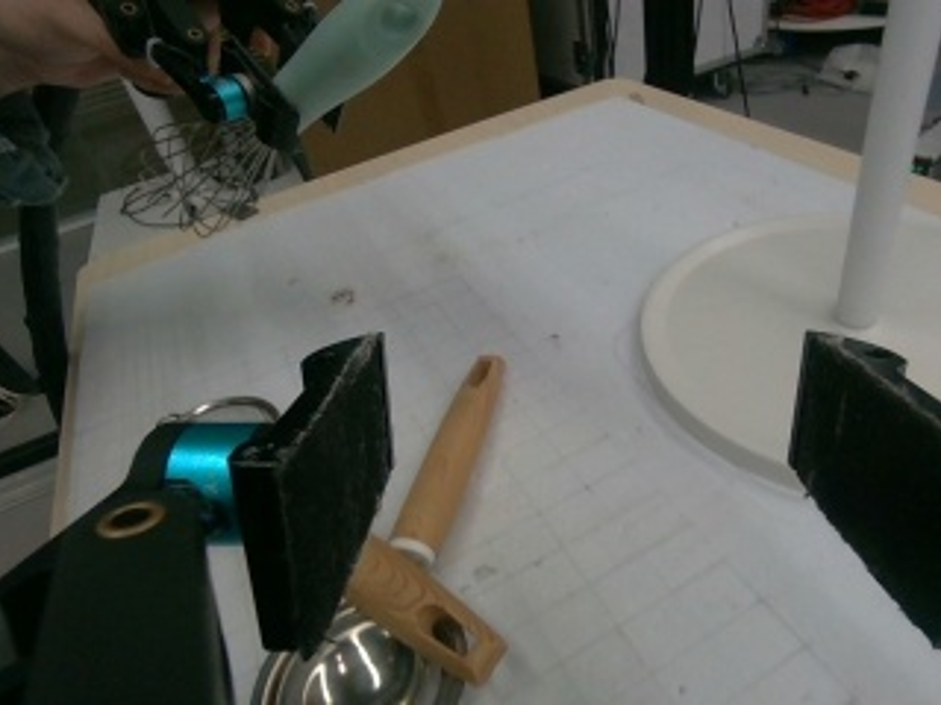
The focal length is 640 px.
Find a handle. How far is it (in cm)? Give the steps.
Pixel: (395, 591)
Opposite edges: (402, 642), (443, 588)
Size in pixels = √((443 − 402)² + (642 − 588)²) = 68 px
True size ≈ 2.1 cm
Distance from the camera = focal length × true size / size in pixels = 640 × 2.1 / 68 = 19.8 cm
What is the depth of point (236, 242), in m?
0.520
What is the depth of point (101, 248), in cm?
191.4
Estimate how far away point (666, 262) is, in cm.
39.6
